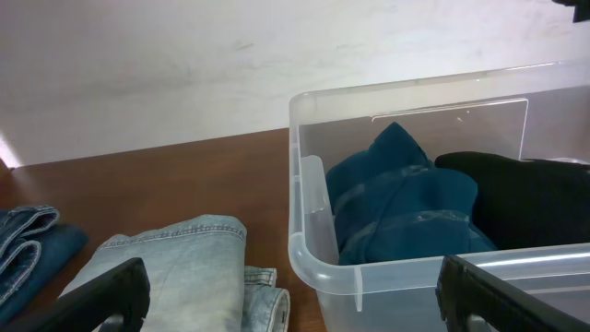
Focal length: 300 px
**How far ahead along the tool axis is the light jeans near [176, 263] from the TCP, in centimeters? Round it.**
~14 centimetres.

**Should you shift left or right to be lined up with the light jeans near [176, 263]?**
Left.

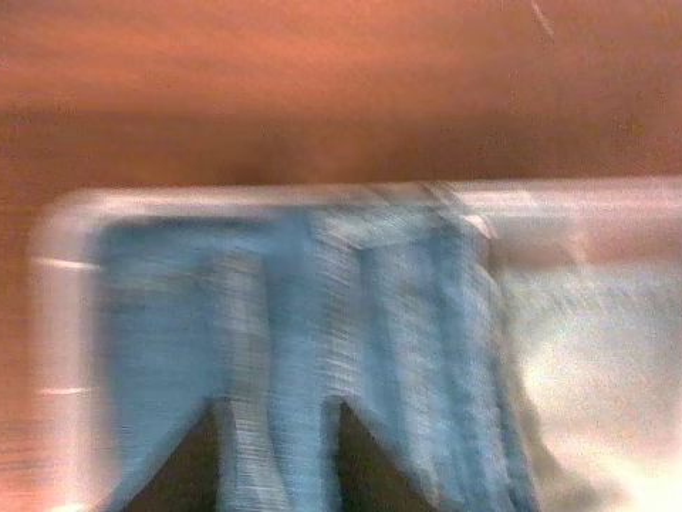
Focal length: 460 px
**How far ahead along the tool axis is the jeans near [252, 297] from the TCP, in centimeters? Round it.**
~11 centimetres.

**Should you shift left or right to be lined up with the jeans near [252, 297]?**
Left.

